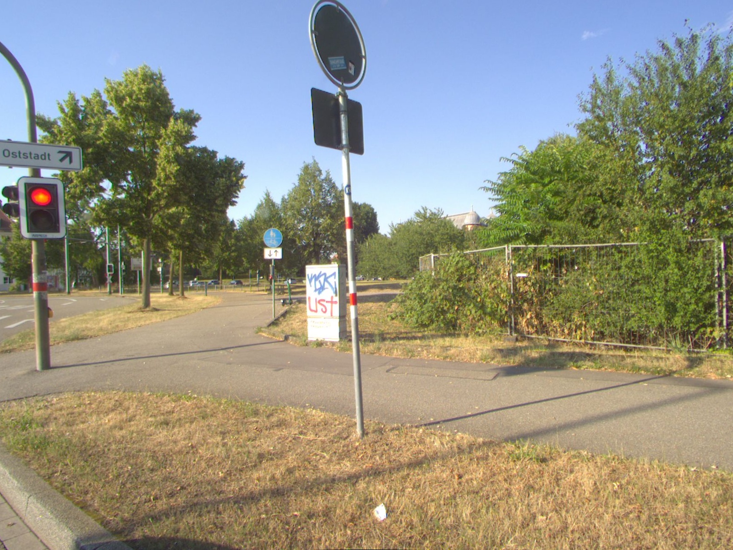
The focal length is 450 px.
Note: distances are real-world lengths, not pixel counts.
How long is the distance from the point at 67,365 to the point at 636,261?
34.4 feet

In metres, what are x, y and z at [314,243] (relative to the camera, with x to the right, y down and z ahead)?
(-3.52, -2.00, 30.20)

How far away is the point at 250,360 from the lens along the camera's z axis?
7.75 meters

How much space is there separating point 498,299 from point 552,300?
109 centimetres

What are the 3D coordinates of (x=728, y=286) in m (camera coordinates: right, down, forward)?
(5.84, 0.18, 7.28)

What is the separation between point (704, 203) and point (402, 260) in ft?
178

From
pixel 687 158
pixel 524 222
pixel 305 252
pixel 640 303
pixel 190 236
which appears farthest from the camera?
pixel 305 252

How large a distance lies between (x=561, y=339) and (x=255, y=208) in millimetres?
37929

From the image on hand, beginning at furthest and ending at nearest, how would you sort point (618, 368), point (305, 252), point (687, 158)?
point (305, 252), point (687, 158), point (618, 368)

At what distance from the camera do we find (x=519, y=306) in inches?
368

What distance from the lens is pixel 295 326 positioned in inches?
486

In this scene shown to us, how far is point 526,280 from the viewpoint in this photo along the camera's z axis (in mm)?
9337

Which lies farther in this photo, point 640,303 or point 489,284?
point 489,284

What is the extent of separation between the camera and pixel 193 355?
27.9ft

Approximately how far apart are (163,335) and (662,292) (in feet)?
35.8

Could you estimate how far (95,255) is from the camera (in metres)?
62.5

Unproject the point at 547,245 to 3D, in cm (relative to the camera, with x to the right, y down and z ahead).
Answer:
(414, -64, 1033)

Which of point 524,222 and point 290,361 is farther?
point 524,222

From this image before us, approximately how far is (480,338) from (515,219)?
287 cm

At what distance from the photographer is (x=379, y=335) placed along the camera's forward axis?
10.5 metres

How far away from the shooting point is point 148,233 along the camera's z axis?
1820 centimetres

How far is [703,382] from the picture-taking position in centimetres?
544

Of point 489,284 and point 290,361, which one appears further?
point 489,284
